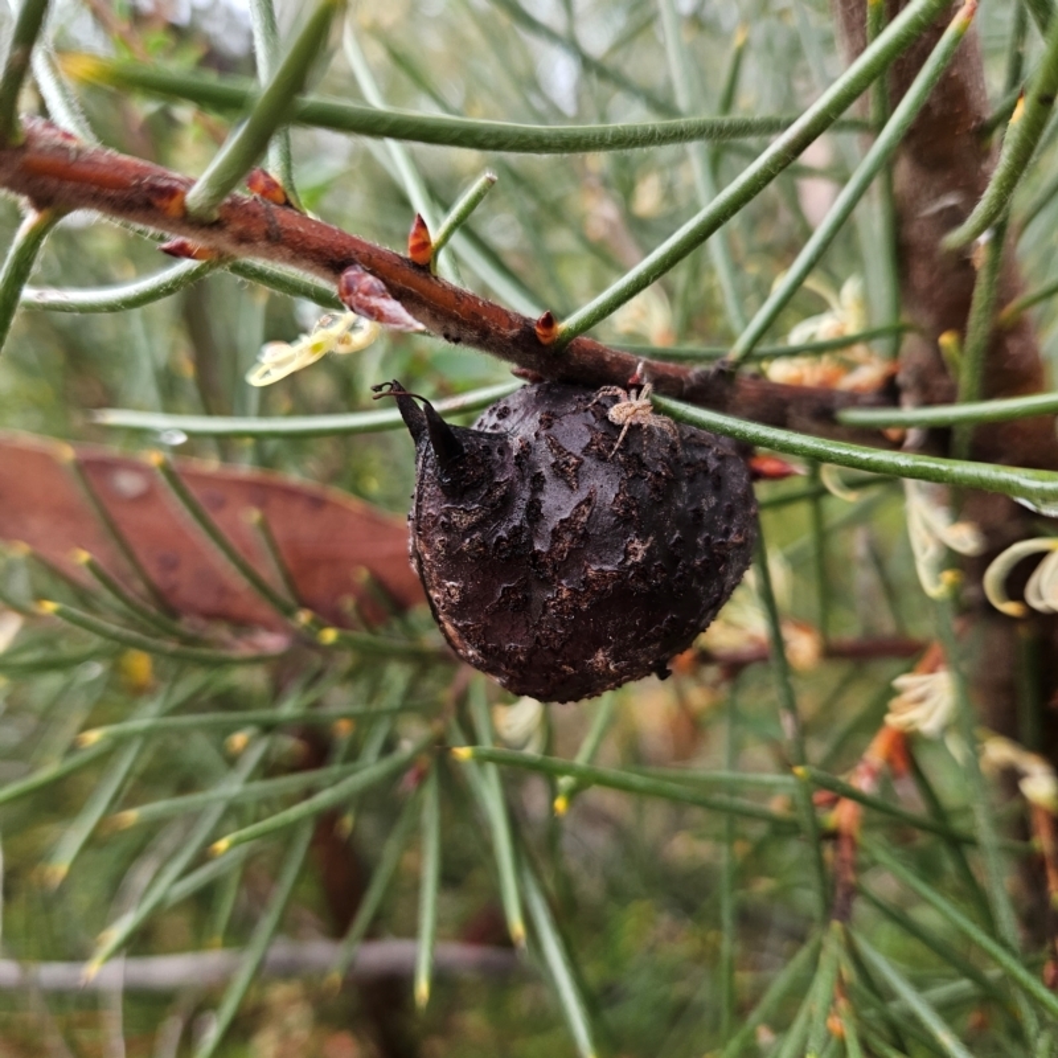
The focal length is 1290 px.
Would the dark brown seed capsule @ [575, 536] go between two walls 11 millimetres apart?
No
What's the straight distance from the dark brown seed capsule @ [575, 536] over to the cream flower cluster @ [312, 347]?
My estimate is 2 centimetres.
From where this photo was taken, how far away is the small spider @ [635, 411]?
Roughly 9 centimetres.
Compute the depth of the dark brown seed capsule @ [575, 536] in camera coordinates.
I'd say 9 centimetres.
